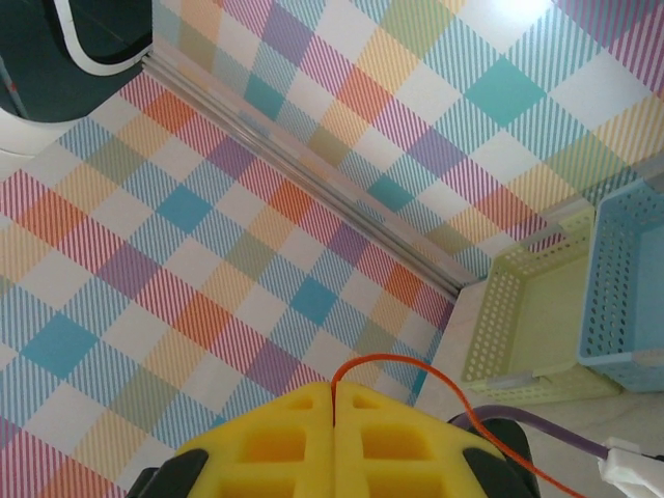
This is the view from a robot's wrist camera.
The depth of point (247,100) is 91.2 cm.
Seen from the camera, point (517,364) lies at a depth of 66.9 cm.
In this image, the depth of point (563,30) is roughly 51.9 cm.
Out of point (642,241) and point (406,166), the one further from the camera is point (406,166).
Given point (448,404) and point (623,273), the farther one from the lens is point (448,404).
